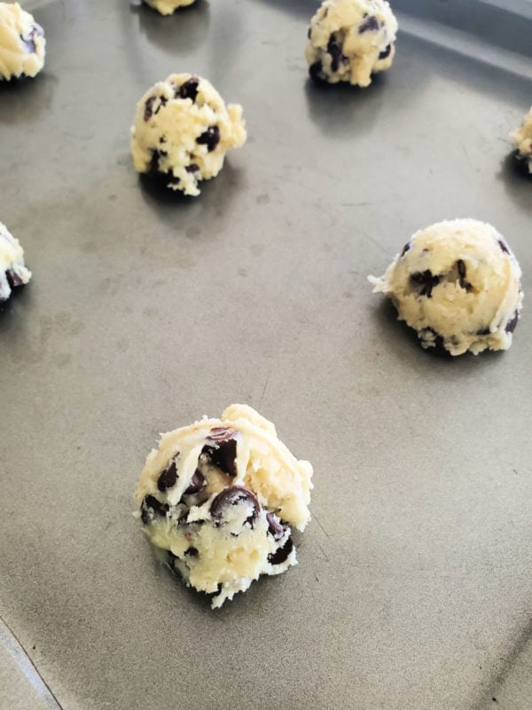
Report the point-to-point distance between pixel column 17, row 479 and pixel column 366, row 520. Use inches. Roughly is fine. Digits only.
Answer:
3
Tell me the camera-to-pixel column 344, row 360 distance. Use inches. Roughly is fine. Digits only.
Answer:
10
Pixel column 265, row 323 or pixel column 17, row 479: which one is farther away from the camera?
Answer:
pixel column 265, row 323
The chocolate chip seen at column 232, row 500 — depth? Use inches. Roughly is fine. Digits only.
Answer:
8
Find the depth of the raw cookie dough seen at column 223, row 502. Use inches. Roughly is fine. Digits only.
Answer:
8
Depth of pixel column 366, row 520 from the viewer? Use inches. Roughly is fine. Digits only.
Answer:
9
